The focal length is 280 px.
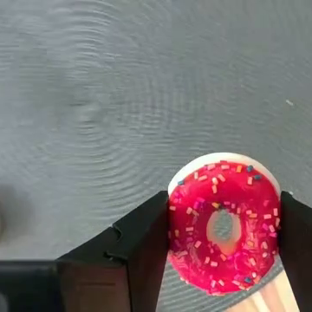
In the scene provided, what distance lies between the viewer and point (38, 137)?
0.208m

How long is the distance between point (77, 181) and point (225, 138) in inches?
4.29

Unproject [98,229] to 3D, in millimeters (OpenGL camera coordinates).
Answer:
(-41, -54, -217)

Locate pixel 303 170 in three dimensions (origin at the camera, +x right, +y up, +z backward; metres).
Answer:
(0.103, -0.010, -0.182)

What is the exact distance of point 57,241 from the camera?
0.738 ft

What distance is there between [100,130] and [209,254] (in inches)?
5.18

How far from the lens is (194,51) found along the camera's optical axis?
0.177m

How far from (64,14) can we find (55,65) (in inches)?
1.25

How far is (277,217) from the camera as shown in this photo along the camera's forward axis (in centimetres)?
9.0

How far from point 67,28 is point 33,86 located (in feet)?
0.147

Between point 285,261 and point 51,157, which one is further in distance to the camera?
point 51,157

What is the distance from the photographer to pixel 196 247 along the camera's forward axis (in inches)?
3.58

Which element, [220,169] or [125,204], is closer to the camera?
[220,169]

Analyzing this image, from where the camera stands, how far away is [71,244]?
0.224m

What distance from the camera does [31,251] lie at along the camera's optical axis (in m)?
0.231

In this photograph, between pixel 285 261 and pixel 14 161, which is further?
pixel 14 161

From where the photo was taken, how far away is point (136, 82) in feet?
0.617

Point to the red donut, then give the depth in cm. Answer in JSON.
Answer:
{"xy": [222, 226], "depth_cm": 9.3}
